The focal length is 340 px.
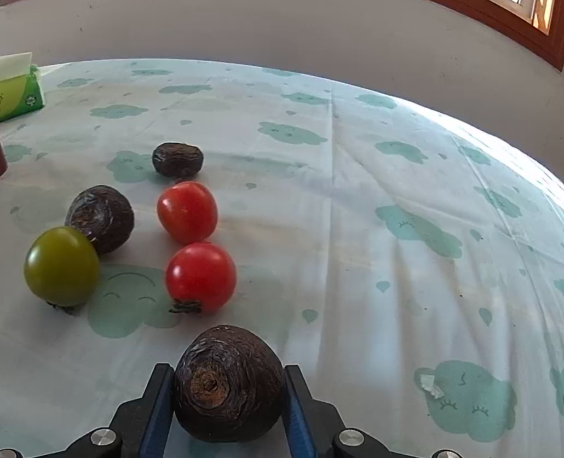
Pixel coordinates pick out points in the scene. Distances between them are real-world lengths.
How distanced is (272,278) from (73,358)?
10.4cm

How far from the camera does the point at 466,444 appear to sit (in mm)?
114

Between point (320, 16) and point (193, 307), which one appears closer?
point (193, 307)

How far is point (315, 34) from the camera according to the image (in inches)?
26.32

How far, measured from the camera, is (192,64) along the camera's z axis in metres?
0.508

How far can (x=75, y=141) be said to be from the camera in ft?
0.870

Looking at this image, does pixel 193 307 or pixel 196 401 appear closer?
pixel 196 401

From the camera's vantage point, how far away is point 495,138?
1.659 feet

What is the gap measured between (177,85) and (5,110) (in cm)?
23.3

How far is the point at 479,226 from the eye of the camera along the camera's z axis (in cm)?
25.8

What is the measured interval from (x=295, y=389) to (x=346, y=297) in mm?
81

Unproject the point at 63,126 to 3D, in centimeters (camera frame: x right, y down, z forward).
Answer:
(-22.2, -12.0, 29.2)

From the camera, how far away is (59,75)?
0.466 m

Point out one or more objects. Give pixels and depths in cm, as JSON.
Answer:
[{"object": "green tomato", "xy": [61, 266], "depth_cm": 11.7}, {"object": "dark brown wrinkled fruit", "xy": [228, 390], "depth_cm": 9.2}]

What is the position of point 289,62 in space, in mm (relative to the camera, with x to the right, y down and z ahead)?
(31, -387, 714)

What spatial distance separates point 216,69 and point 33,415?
0.518 metres

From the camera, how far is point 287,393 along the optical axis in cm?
9.7

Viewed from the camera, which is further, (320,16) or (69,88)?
(320,16)
